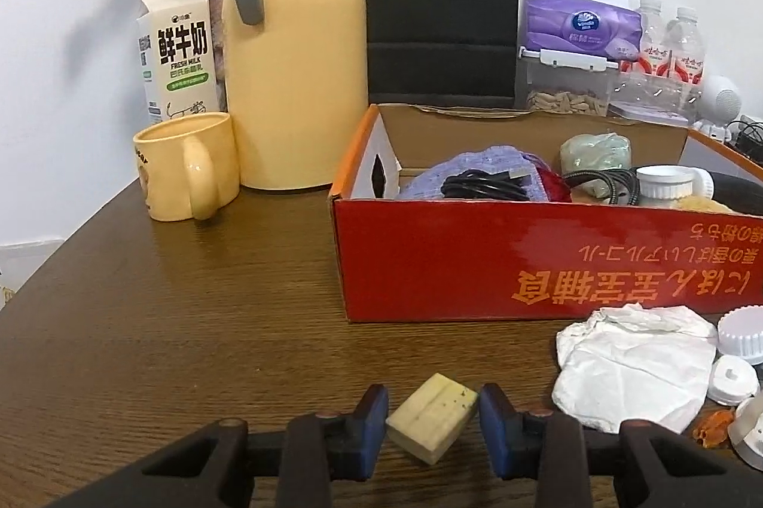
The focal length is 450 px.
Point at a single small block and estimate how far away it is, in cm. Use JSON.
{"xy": [432, 417], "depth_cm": 15.0}
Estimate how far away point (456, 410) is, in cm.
15.3
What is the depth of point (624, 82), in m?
0.553
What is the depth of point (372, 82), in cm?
48.6
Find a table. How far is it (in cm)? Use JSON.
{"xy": [170, 340], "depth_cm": 21.9}
